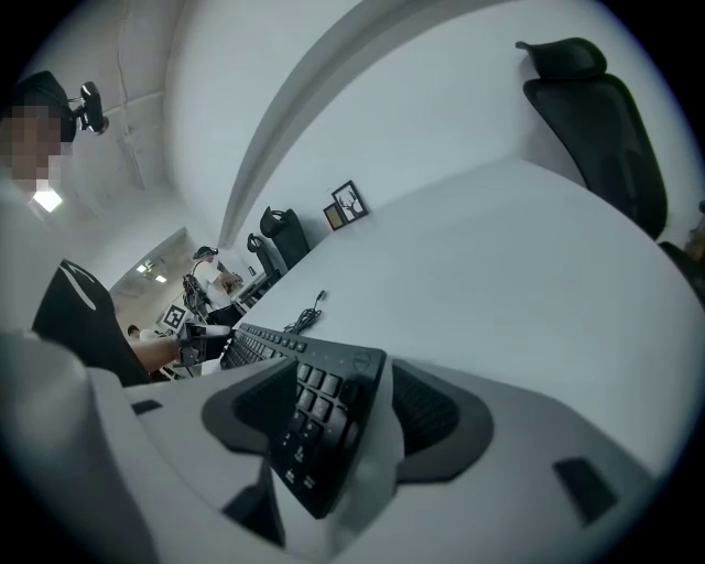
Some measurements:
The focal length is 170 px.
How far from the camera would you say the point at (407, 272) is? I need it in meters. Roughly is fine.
Close to 0.23 meters.
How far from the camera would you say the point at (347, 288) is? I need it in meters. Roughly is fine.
Close to 0.30 meters.
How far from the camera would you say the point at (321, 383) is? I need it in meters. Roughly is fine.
Close to 0.12 meters.
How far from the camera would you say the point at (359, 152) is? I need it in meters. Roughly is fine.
Close to 0.66 meters.
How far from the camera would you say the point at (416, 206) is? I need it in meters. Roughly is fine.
Close to 0.45 meters.
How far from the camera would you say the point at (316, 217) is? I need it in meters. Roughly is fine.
Close to 1.07 meters.
